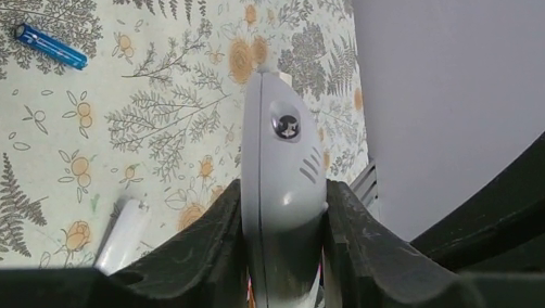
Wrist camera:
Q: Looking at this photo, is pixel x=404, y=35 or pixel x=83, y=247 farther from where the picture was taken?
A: pixel x=404, y=35
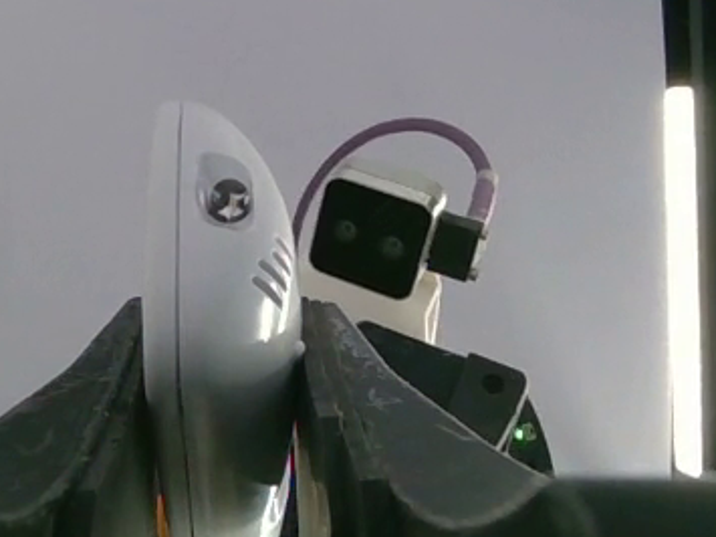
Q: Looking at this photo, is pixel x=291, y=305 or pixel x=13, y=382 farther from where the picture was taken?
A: pixel x=13, y=382
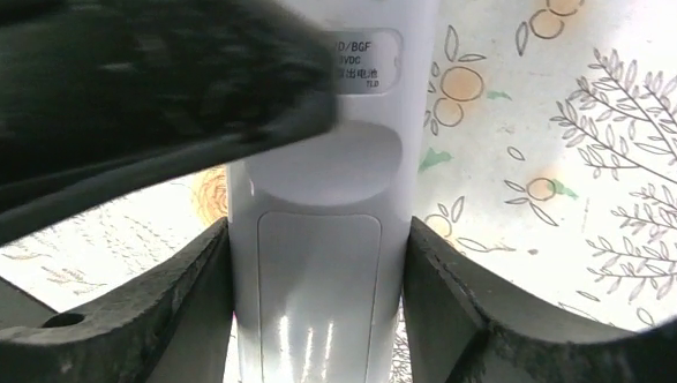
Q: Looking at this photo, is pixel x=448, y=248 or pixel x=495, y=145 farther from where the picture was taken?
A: pixel x=495, y=145
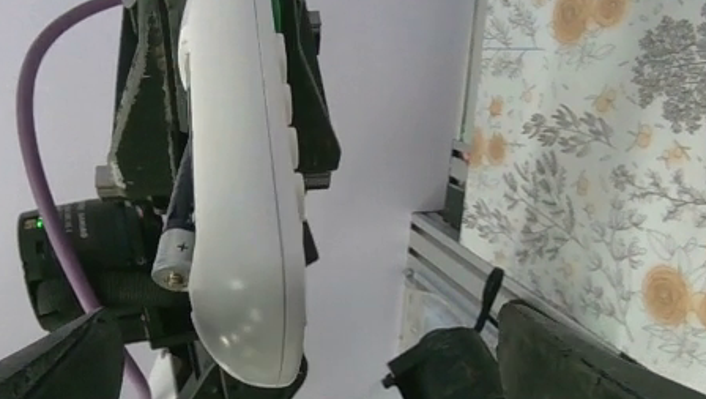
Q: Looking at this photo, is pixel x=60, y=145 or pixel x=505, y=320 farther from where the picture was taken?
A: pixel x=60, y=145
